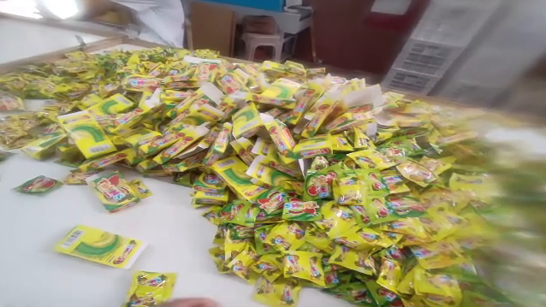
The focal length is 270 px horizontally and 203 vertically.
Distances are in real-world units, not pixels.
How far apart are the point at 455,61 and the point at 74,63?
275.7 centimetres

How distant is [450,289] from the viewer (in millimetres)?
357

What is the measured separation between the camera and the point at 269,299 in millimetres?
368

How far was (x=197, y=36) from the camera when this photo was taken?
2.835 meters

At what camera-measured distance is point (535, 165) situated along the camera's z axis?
26.94 inches

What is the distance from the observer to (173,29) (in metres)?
1.655

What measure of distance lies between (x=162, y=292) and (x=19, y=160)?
1.550 feet

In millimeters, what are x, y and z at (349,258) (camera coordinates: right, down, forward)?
(105, 197, 373)

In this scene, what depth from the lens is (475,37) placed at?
2218 millimetres

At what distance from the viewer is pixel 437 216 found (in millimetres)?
420

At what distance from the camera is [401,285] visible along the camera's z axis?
14.60 inches

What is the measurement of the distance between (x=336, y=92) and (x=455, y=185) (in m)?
0.282

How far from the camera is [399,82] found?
2699 mm

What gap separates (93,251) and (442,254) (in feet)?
1.659

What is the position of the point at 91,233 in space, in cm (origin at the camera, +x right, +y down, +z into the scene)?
(-28.3, 16.6, 38.9)

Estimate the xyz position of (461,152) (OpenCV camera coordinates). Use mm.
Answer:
(345, 1, 531)
